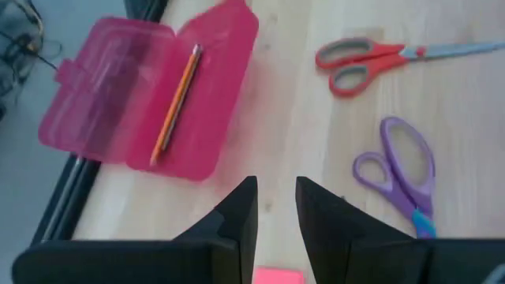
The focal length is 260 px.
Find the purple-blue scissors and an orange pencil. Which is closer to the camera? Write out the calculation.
Purple-blue scissors: pixel (407, 194), depth ≈ 24.2 cm
Orange pencil: pixel (163, 137), depth ≈ 32.8 cm
Comparison: 24.2 < 32.8
Closer: purple-blue scissors
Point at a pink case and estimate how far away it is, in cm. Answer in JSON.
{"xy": [102, 122], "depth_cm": 36.3}
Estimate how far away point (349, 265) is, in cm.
5.9
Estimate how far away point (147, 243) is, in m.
0.04
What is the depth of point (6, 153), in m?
1.67
